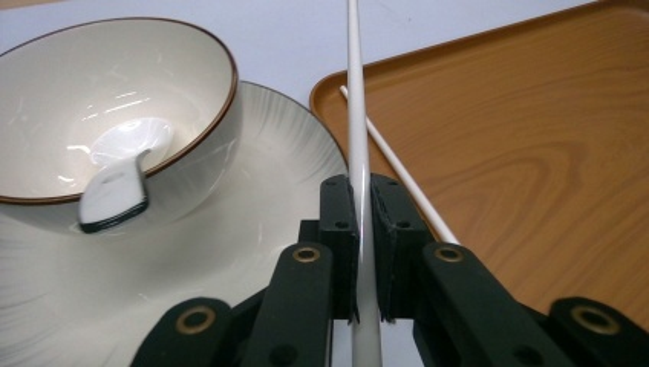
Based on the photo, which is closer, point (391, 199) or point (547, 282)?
point (391, 199)

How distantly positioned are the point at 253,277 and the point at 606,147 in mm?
242

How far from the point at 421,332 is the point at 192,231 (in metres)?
0.134

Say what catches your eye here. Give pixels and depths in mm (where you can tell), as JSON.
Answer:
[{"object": "white bowl", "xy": [115, 98], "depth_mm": 177}, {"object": "ceramic spoon", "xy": [115, 196], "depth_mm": 89}, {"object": "plate", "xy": [268, 176], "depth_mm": 193}, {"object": "white chopstick", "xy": [354, 92]}]

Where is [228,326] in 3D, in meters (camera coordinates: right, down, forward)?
(-0.016, 0.024, 0.056)

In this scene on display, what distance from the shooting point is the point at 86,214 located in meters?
0.085

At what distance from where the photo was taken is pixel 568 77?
10.48 inches

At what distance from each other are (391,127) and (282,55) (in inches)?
4.56

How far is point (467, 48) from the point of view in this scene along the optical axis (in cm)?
28.1

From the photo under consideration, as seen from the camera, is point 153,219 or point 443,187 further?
point 443,187

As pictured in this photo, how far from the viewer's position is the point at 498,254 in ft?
0.570

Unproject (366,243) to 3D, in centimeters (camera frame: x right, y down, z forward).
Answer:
(1.1, 1.6, 9.1)

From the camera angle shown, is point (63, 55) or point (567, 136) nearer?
point (63, 55)

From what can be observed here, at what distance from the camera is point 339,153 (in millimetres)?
175

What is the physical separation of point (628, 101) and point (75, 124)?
0.368m

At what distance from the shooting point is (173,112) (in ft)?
0.607

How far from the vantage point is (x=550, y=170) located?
8.18 inches

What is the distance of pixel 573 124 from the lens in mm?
233
